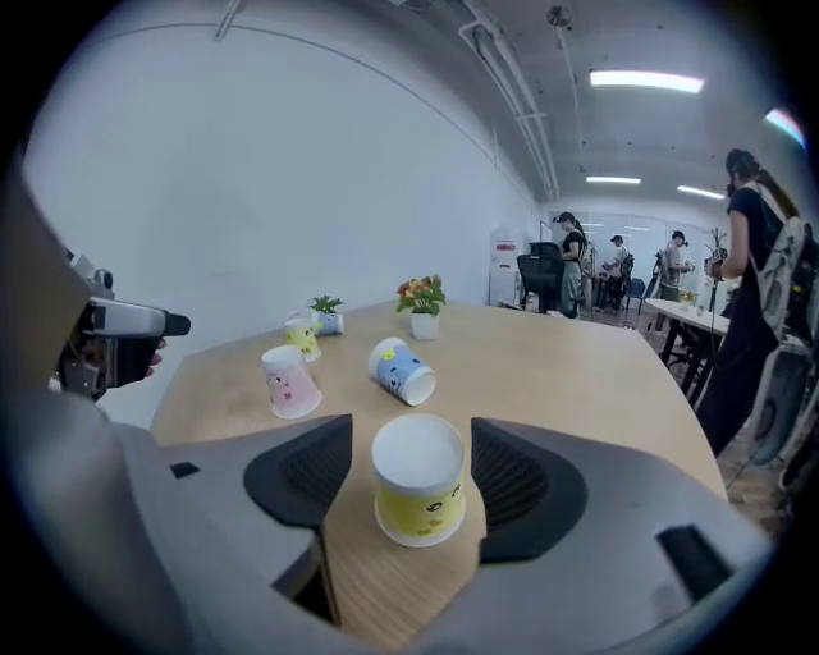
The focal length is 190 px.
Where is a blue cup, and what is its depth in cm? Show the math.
Location: (401, 370)
Edge pixels: (374, 346), (426, 398)
Size in pixels = √((426 - 374)² + (398 - 346)²) = 74 px
Physical size ≈ 10.3 cm
Depth = focal length × physical size / size in pixels = 190 × 10.3 / 74 = 26.4 cm
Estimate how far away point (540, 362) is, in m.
0.326
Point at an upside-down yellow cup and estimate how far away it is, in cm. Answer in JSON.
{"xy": [417, 480], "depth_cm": 7.2}
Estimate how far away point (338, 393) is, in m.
0.280
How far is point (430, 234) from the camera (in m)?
1.191
